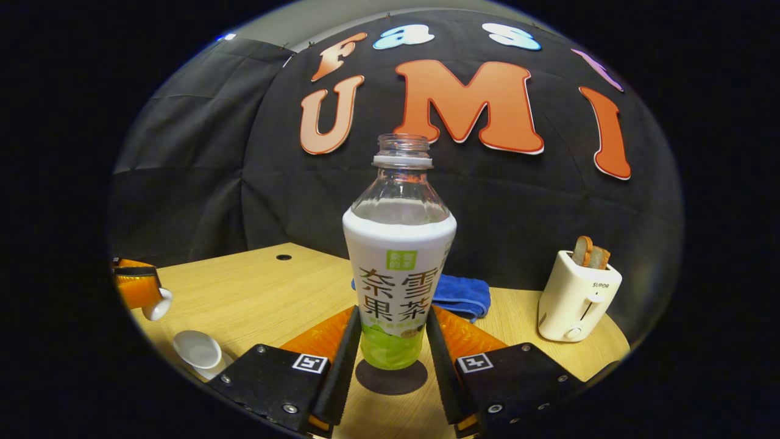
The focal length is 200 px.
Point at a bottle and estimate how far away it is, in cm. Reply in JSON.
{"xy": [399, 223], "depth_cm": 7.6}
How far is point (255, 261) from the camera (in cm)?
48.3
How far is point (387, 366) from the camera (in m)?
0.12
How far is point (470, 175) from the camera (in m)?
0.37
